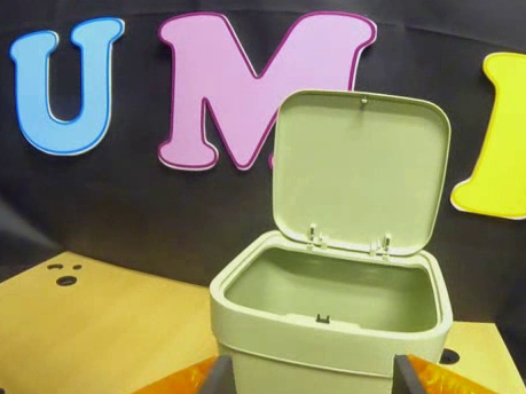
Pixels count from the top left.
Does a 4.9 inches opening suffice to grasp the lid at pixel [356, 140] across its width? no
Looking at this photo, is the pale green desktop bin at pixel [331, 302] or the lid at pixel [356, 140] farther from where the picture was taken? pale green desktop bin
